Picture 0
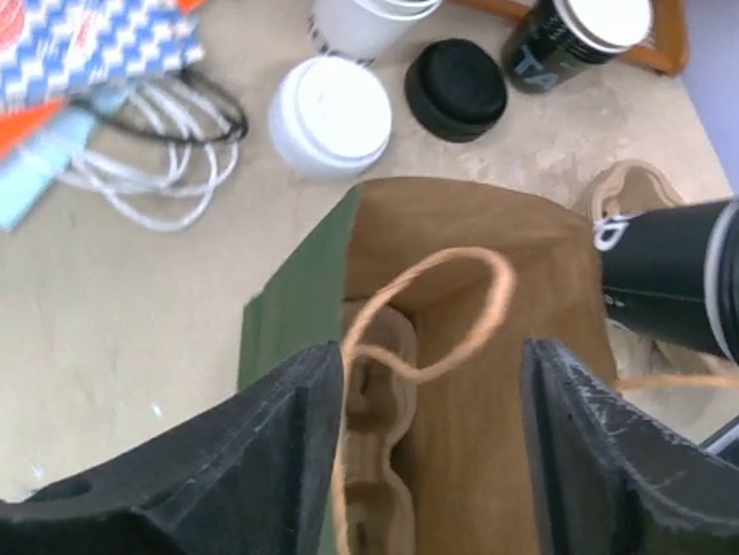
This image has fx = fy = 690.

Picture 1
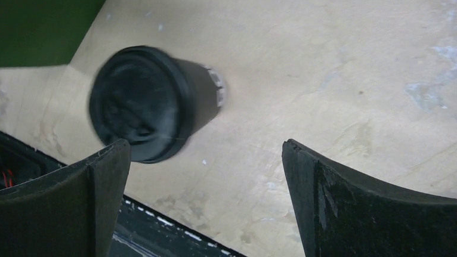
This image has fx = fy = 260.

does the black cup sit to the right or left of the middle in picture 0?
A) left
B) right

B

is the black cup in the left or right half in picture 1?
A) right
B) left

B

